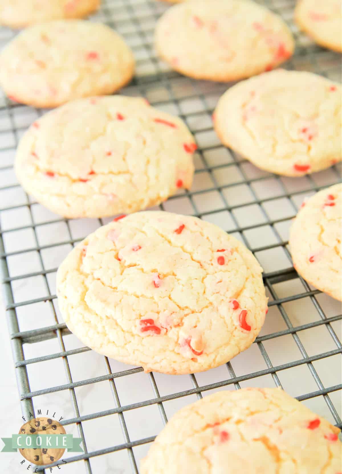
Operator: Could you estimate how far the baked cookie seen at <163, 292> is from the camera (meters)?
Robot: Close to 0.227 meters.
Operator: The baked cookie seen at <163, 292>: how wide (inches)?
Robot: The baked cookie seen at <163, 292>: about 2.6 inches.
